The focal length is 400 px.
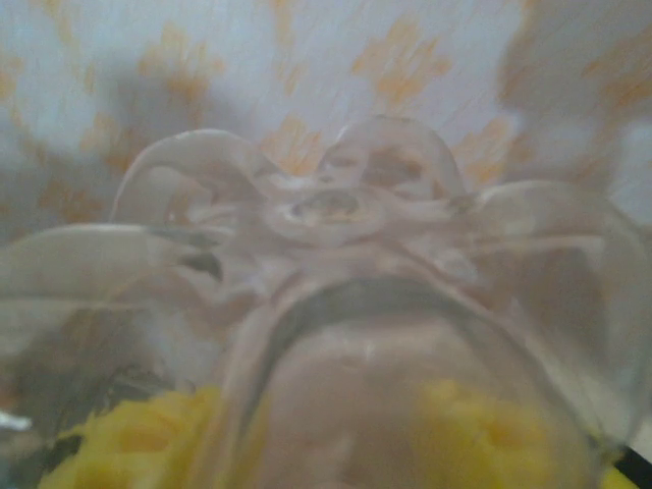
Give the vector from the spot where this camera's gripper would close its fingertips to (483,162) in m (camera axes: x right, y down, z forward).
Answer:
(0.112, -0.093, 0.197)

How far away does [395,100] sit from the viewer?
266 mm

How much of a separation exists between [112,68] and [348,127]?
166mm

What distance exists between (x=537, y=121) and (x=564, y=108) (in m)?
0.017

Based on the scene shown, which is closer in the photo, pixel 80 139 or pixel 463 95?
pixel 463 95

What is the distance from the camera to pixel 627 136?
0.873ft

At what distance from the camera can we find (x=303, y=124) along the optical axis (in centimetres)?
28.5

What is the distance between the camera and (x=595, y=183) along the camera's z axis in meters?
0.293

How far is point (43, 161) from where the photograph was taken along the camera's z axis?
0.328 meters

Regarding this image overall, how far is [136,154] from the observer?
314 mm

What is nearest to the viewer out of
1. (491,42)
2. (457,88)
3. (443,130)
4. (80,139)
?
(491,42)

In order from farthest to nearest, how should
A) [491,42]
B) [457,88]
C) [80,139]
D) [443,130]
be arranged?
[80,139] → [443,130] → [457,88] → [491,42]

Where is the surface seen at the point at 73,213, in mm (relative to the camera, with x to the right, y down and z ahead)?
(-237, -26, 365)

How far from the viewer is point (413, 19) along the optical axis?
0.232 m

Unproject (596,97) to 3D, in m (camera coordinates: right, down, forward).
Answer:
(0.170, -0.092, 0.251)

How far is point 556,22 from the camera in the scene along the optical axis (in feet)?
0.741

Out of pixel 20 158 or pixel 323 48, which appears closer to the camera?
pixel 323 48

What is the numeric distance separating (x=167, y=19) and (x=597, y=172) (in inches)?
12.23

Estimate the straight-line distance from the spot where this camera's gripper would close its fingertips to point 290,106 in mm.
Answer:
225

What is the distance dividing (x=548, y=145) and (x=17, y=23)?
36.2cm

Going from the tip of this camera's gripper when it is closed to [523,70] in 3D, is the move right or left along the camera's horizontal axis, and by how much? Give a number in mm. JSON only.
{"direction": "right", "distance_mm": 119}

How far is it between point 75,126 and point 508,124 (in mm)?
318

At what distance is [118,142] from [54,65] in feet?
0.204

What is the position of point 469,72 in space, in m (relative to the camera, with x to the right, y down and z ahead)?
(0.087, -0.106, 0.249)

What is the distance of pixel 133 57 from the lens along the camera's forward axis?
263 mm
